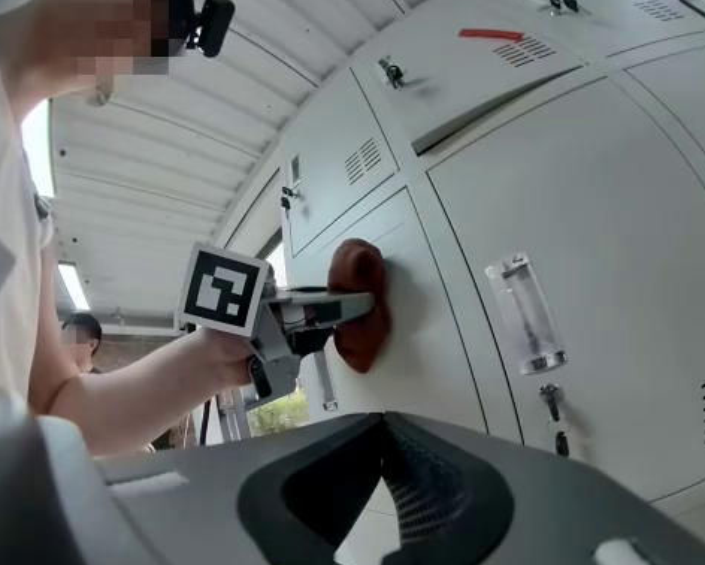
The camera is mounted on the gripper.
Input: In this picture, how far from the camera is pixel (360, 266)? Roughly is fine.
Output: 0.24 meters
Input: Please identify which of pixel (235, 233) and pixel (272, 175) is nearest the camera.
Output: pixel (272, 175)
Input: Which is farther from the spot the photo was taken from, pixel (226, 362) or pixel (297, 233)?
Output: pixel (297, 233)
Input: Please tell me whether pixel (292, 441) or pixel (354, 359) is farther from the camera.
Output: pixel (354, 359)
